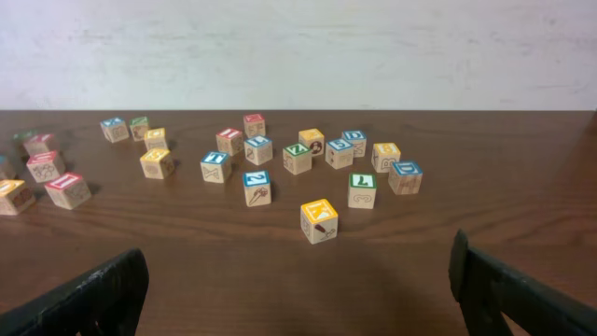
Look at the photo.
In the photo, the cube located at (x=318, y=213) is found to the right of the gripper.
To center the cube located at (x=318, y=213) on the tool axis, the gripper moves 0.02 m to the right and 0.10 m down.
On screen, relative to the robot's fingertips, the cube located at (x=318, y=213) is higher.
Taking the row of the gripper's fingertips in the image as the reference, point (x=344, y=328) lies below it.
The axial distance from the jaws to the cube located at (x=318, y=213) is 0.19 m.
